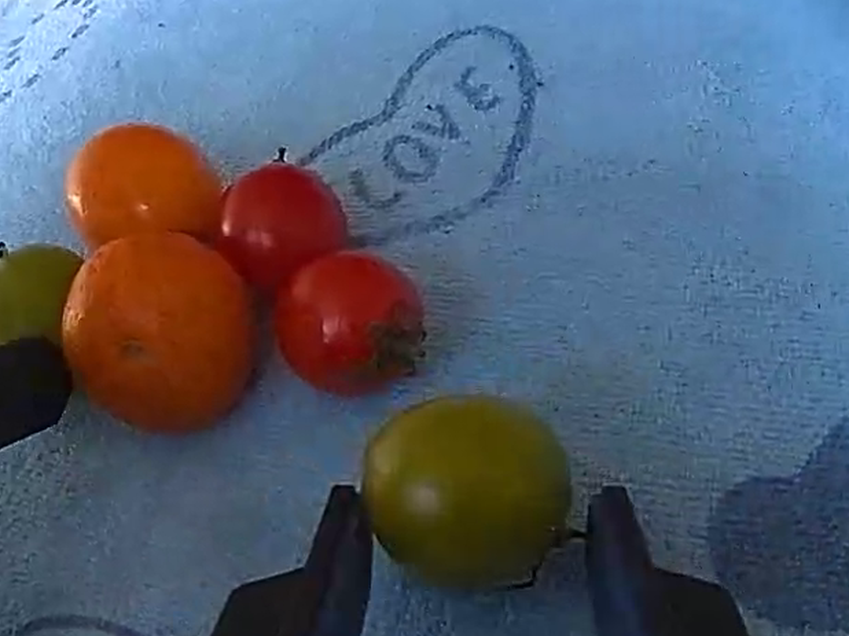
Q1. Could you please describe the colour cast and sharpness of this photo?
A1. The photo has a cool bluish cast and looks somewhat soft and grainy.

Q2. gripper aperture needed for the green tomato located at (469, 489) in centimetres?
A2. The green tomato located at (469, 489) is approximately 2.9 centimeters in width.

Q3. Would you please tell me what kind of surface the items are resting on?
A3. They are resting on a light blue fabric surface with darker printed designs.

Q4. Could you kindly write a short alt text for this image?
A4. A gripper's dark jaws on either side of a green tomato-like fruit, with red, orange and green round produce grouped nearby.

